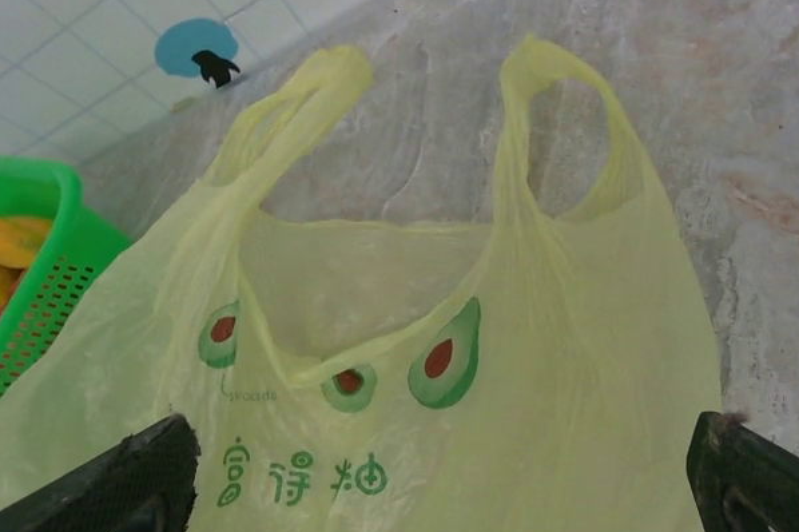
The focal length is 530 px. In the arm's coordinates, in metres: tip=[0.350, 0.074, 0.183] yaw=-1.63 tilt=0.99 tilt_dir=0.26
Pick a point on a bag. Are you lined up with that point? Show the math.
Bag: at (421, 397)
Where the gripper would land if it went straight down: (604, 481)
Error right in the image ≈ -0.090 m
Error up in the image ≈ 0.044 m
Image right, in the arm's axes = (cos(yaw), sin(yaw)) = (cos(-1.63), sin(-1.63)) = (-0.059, -0.998)
Image up, in the arm's axes = (-sin(yaw), cos(yaw)) = (0.998, -0.059)
Move = error right × image right + error up × image up = -0.090 × (-0.059, -0.998) + 0.044 × (0.998, -0.059) = (0.049, 0.087) m
Goal = tip + move = (0.350, 0.074) + (0.049, 0.087) = (0.399, 0.161) m
Distance to move = √(0.049² + 0.087²) = 0.100 m
Lined up (within 0.02 m)? 0.100 ≥ 0.02, so no
